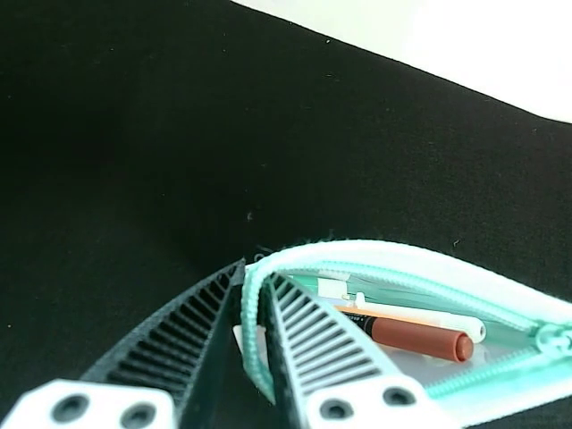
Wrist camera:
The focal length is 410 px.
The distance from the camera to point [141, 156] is 27.9 cm.
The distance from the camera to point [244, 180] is 29.2 cm.
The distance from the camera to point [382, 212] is 31.1 cm.
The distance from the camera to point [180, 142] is 28.6 cm.
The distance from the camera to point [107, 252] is 26.3 cm.
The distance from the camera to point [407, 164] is 32.4 cm.
